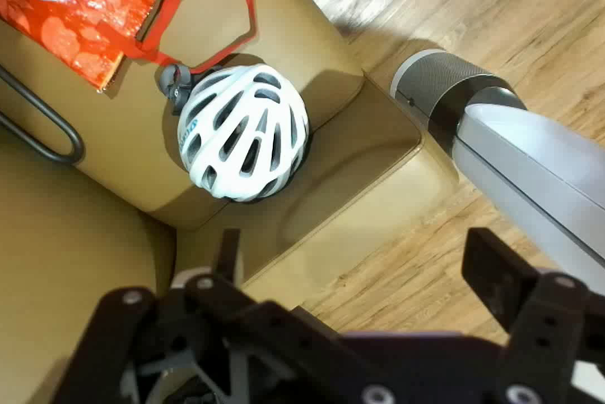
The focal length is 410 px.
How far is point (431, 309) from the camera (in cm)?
142.3
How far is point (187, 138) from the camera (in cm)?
63.0
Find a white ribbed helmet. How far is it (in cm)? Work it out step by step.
Pixel: (242, 131)
Opposite edges: (228, 68), (258, 197)
Apparent span = sqrt((258 - 228)^2 + (197 - 68)^2) = 132 px
Physical span ≈ 20.7 cm
Distance from the camera = focal length * physical span / apparent span = 410 * 20.7 / 132 = 64.3 cm
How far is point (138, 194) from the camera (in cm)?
80.6
